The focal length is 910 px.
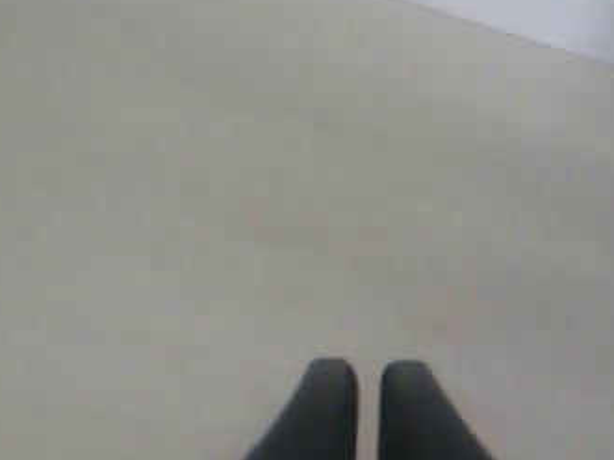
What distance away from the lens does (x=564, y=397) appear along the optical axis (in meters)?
0.38

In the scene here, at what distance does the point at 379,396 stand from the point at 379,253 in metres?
0.33

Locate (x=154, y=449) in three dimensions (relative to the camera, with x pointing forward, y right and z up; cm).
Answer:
(32.4, -5.2, -7.6)

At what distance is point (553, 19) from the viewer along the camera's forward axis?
25.79 inches

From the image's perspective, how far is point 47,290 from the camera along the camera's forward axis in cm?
37.5

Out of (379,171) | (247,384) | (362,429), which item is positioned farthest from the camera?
(379,171)

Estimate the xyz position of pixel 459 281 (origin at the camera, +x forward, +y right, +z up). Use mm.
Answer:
(431, 73, -24)

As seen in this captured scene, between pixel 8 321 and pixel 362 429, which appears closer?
pixel 362 429

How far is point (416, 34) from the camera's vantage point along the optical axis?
0.64 metres

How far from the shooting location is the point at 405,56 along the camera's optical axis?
612mm

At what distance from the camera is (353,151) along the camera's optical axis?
504 millimetres

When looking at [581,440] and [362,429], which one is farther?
[581,440]

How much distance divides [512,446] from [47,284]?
7.71 inches

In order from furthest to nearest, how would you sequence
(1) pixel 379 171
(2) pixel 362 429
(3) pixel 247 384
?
(1) pixel 379 171, (3) pixel 247 384, (2) pixel 362 429

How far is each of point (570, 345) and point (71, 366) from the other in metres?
0.21

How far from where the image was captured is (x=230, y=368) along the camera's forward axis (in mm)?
361

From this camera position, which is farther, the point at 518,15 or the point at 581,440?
the point at 518,15

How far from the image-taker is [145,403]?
1.114 feet

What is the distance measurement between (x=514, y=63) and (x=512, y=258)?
9.08 inches

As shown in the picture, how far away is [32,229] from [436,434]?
0.34m

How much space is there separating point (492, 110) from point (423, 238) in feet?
0.52

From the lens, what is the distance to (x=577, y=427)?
14.58 inches

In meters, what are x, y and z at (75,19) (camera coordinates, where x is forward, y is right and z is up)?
(0.557, -0.137, 0.125)
